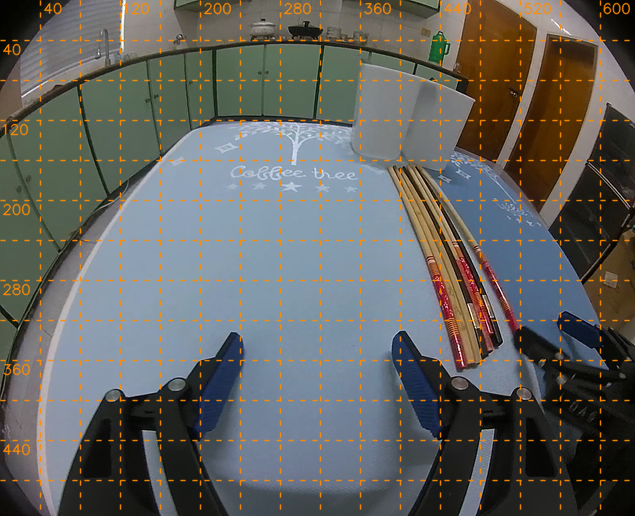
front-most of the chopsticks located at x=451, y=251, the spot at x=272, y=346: the spot at x=272, y=346
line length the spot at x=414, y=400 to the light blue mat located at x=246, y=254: 13.3 cm
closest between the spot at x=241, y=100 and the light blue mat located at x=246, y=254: the light blue mat located at x=246, y=254
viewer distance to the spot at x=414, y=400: 8.3 cm
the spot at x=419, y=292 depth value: 15.5 cm
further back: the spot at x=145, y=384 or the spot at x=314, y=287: the spot at x=314, y=287
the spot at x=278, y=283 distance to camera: 14.9 cm
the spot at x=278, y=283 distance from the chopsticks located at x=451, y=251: 14.2 cm
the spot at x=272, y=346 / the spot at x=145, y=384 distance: 7.7 cm
